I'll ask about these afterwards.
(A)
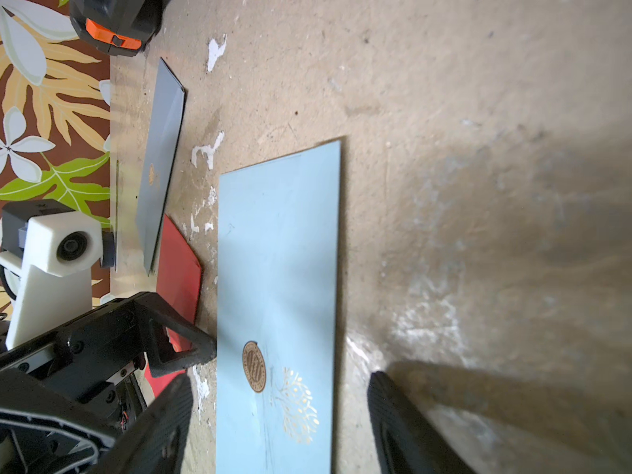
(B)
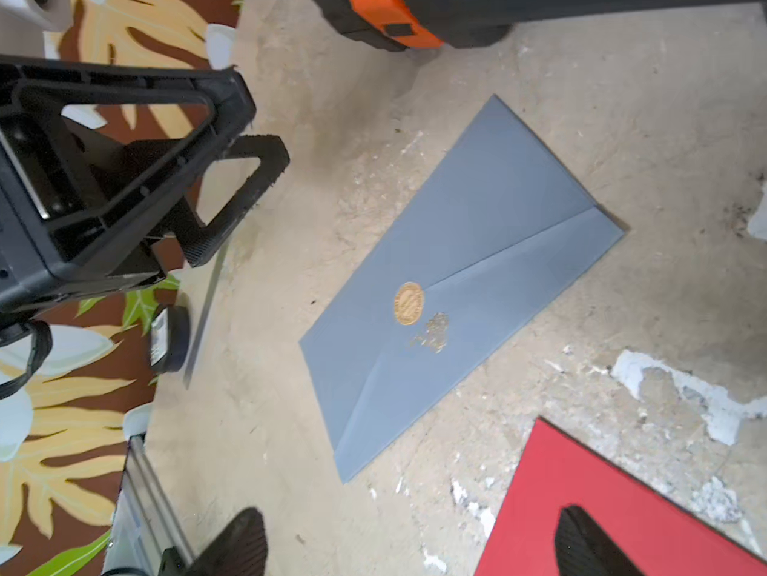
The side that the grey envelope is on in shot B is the right.
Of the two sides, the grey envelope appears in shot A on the left.
